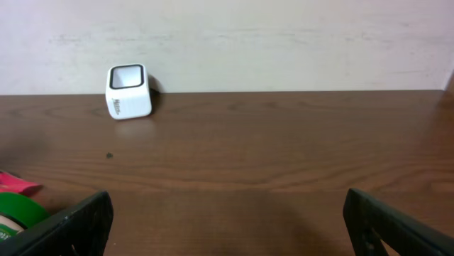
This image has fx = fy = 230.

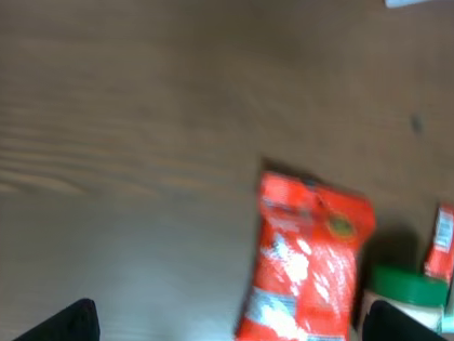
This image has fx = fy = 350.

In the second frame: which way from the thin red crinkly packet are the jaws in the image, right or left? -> Left.
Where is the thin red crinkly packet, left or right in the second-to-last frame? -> Left.
